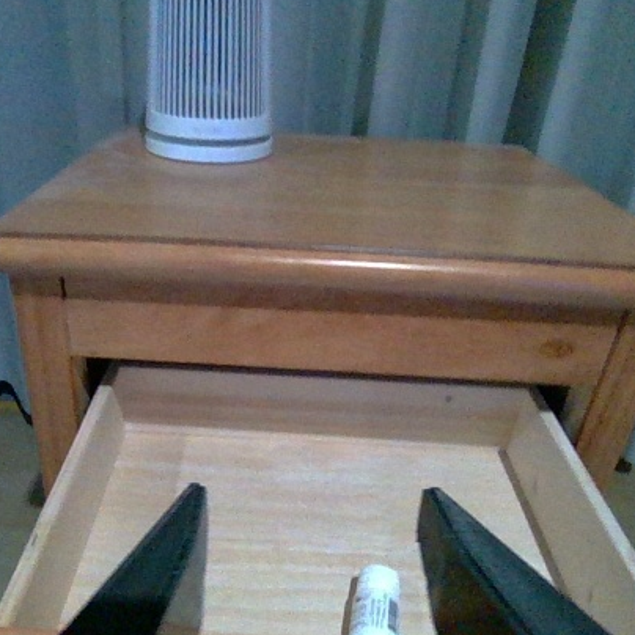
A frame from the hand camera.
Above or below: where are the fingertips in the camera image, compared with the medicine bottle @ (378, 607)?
above

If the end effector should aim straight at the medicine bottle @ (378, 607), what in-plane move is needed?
right by 54 mm and down by 192 mm

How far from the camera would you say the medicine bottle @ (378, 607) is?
~320 mm

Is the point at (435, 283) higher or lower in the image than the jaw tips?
higher

